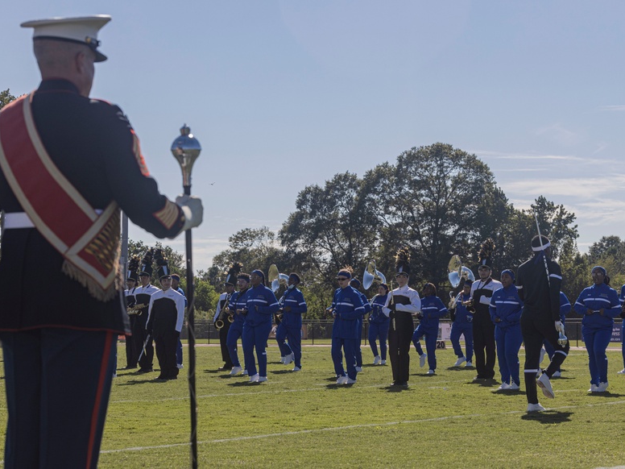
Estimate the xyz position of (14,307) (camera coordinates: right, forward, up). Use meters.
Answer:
(-1.15, 3.85, -0.28)

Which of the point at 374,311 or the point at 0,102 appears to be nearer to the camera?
the point at 374,311

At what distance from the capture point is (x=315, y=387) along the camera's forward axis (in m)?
17.8

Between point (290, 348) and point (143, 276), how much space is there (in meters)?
4.44

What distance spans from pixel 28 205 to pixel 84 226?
227mm

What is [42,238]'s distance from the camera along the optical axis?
3880mm

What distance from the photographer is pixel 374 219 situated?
76.5 meters

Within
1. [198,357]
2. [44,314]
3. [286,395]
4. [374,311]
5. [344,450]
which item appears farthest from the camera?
[198,357]

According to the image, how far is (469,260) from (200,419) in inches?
2430

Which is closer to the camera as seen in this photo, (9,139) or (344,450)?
(9,139)

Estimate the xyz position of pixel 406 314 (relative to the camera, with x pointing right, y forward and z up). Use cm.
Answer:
(166, 1737, -141)

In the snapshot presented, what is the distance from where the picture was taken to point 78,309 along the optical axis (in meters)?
3.84

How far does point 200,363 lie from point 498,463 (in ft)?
66.2

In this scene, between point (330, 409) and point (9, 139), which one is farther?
point (330, 409)

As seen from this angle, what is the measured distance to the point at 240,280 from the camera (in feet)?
69.4

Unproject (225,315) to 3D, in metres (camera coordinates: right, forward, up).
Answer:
(-2.11, 23.93, -1.96)

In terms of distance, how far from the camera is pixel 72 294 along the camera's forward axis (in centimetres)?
385

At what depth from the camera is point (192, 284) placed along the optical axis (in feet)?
15.7

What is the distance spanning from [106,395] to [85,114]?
3.68 ft

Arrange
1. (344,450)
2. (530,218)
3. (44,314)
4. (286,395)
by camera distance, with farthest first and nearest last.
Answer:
(530,218) → (286,395) → (344,450) → (44,314)

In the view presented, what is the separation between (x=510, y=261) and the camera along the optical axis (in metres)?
72.8

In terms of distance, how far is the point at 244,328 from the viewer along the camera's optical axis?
18.9 metres

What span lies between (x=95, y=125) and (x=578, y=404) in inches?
438
